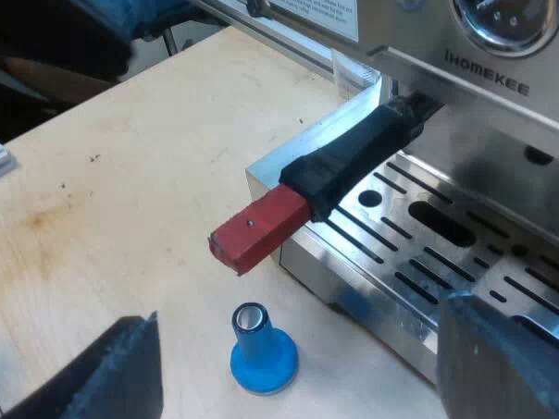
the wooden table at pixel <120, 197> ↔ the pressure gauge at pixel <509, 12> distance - 44.2 centimetres
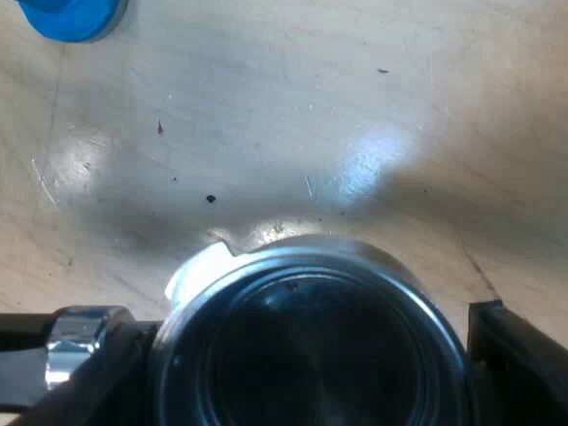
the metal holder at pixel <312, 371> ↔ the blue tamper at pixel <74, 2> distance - 20.5 centimetres
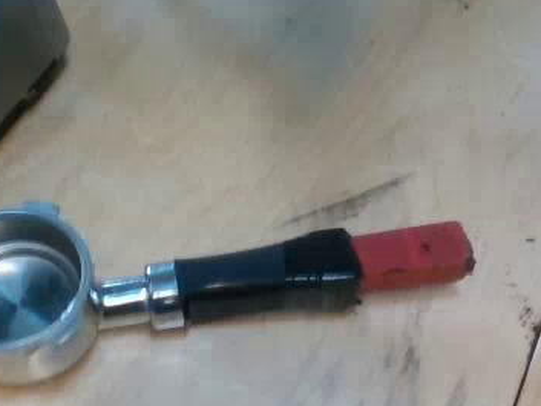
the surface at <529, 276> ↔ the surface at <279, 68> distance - 16.1 centimetres
